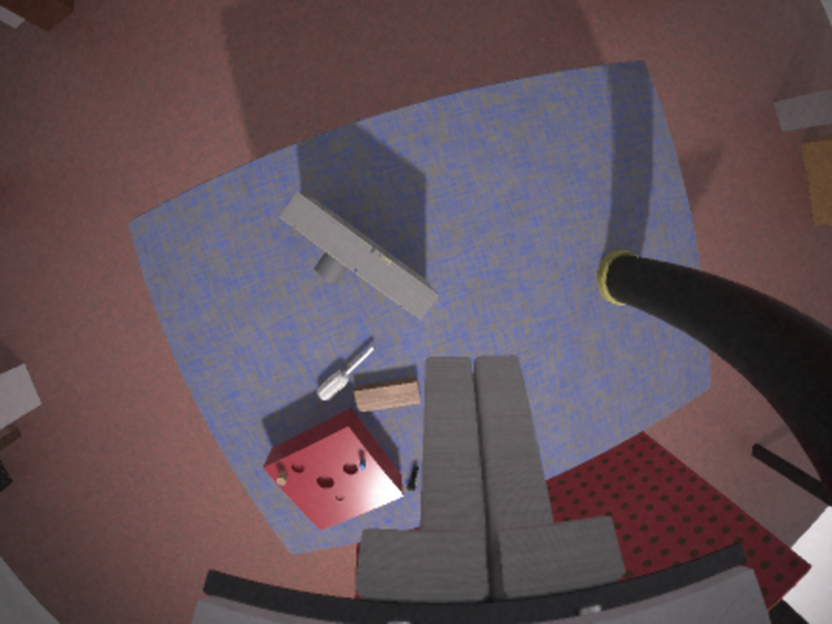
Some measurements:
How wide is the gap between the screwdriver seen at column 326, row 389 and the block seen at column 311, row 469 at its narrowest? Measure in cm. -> 3.2 cm
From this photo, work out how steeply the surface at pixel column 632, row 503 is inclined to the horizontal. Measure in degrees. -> 90°
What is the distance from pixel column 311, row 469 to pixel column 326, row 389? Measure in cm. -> 12.7 cm
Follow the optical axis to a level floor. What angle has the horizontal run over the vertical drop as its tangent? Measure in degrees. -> 13°
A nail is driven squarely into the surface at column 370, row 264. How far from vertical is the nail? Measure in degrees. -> 1°
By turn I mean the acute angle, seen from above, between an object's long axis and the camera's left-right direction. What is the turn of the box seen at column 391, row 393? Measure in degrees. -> 8°
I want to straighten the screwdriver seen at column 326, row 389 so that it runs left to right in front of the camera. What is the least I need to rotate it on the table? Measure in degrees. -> 44°
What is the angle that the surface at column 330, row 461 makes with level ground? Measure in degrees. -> 0°
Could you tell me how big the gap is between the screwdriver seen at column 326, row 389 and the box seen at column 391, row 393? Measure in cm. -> 1.3 cm
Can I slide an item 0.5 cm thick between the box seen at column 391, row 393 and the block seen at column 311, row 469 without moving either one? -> yes
